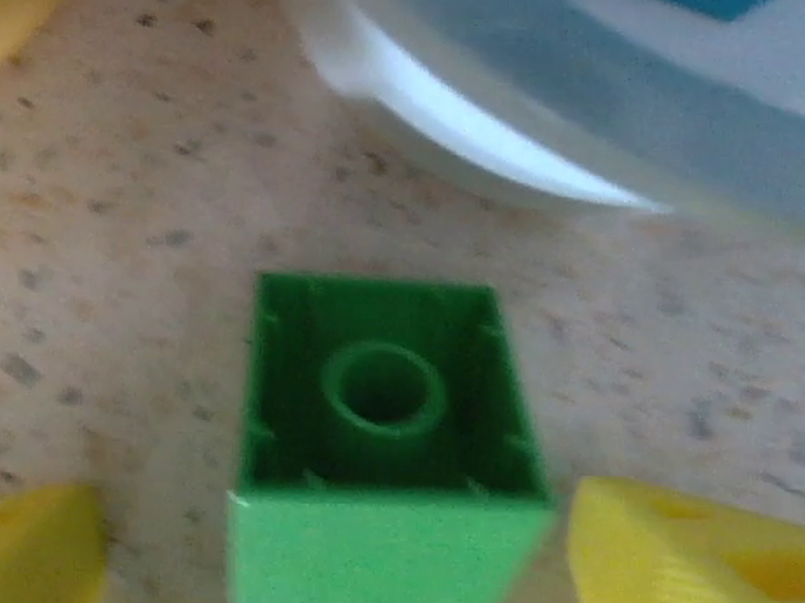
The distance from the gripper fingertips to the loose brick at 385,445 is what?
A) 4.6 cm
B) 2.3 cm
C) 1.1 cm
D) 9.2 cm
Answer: B
